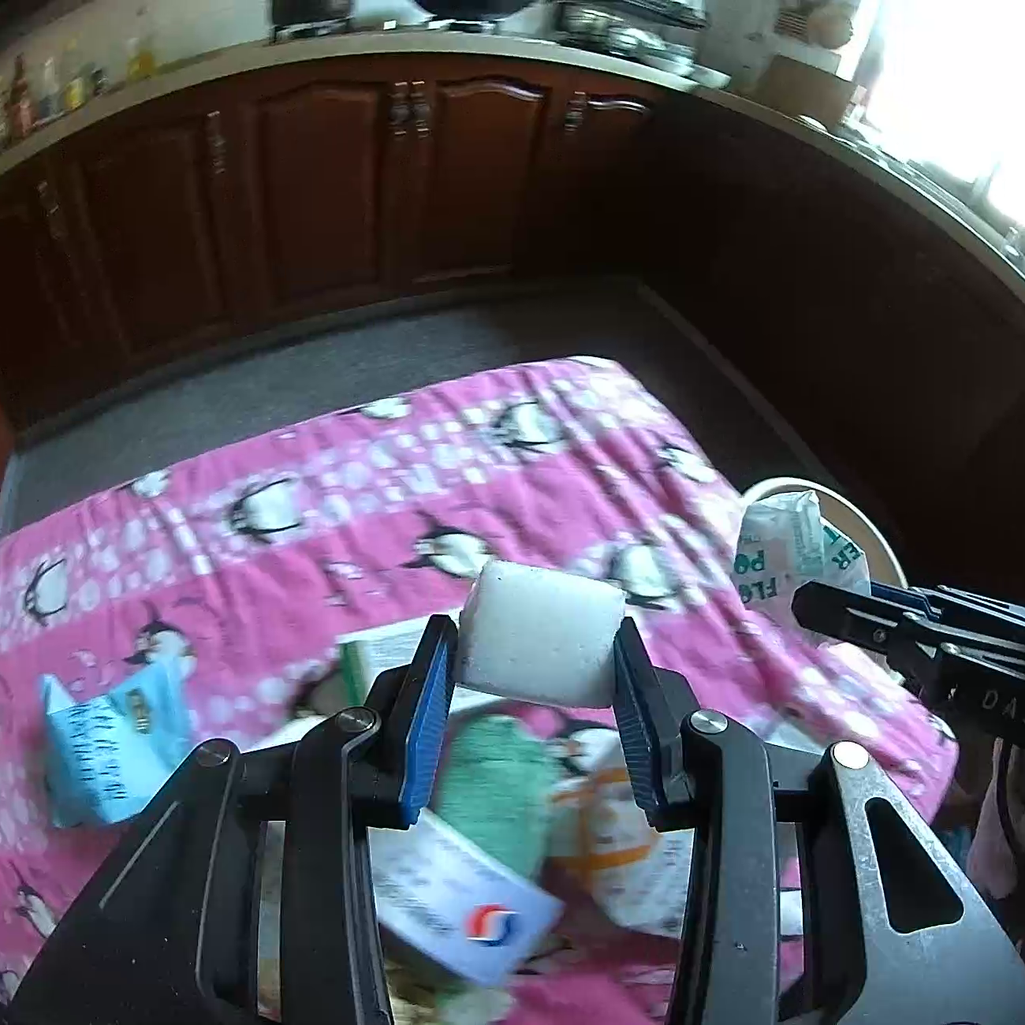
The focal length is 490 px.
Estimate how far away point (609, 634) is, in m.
0.11
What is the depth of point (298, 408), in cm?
103.4
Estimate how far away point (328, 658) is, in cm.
24.1
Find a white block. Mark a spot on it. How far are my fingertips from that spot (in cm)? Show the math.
Where the fingertips would meet: pixel (529, 644), depth: about 13.1 cm
White block: pixel (534, 631), depth: about 11.3 cm
Forward = object depth - fingertip depth = 11.3 - 13.1 = -1.8 cm
Right of the fingertips: about 0.1 cm
Down from the fingertips: about -0.8 cm
Distance = sqrt(forward^2 + right^2 + down^2) = sqrt((-1.8)^2 + 0.1^2 + (-0.8)^2) = 2.0 cm
